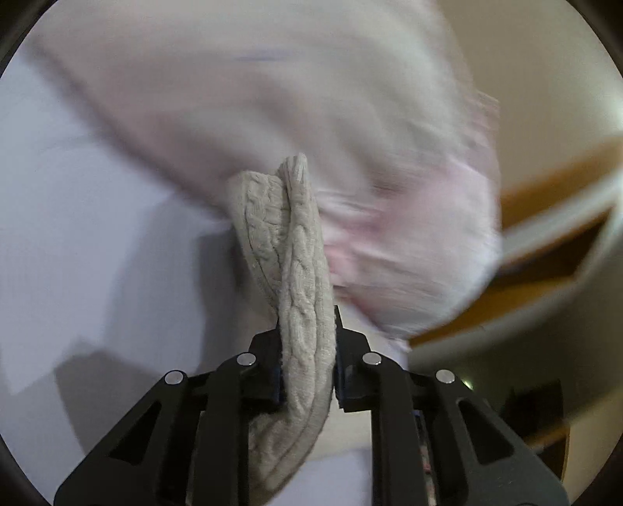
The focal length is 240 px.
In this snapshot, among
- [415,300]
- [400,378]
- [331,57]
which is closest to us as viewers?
[400,378]

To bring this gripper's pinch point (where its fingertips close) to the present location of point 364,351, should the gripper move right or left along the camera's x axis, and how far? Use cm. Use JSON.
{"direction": "right", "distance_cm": 2.2}

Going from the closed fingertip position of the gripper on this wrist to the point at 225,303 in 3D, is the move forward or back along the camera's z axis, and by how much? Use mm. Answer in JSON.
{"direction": "forward", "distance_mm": 57}

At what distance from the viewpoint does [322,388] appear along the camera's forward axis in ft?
0.263

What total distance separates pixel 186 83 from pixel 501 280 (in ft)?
6.583

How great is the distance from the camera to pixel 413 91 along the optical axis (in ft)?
0.649

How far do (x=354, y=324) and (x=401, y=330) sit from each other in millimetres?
209

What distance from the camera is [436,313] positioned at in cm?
46.6

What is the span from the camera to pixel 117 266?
11.6 cm

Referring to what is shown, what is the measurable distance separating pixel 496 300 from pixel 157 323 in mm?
1939

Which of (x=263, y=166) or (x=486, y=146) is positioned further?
(x=486, y=146)

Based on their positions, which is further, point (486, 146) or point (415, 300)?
point (415, 300)

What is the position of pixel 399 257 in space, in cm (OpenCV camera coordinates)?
(13.2, 0.3, 33.7)

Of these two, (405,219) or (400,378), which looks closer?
(400,378)

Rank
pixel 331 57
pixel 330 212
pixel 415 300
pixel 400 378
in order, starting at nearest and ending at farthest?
pixel 400 378 → pixel 331 57 → pixel 330 212 → pixel 415 300

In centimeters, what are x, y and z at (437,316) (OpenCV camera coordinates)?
(28.7, 13.8, 47.6)

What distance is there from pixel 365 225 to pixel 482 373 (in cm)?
377.5

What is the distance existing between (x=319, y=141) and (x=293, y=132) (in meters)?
0.029

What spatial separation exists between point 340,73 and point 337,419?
0.374m

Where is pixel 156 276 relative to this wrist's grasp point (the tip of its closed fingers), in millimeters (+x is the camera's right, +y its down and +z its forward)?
(-104, -20, 9)

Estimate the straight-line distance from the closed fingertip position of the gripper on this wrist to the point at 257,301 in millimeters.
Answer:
103

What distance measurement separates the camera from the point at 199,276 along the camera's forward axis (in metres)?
0.174

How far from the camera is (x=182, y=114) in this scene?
0.142 metres

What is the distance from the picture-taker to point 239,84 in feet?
0.473

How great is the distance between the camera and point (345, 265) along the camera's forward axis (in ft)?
1.126

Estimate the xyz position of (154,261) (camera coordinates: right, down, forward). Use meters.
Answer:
(-0.107, 0.004, 0.142)

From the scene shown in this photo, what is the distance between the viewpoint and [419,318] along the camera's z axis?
0.480 m
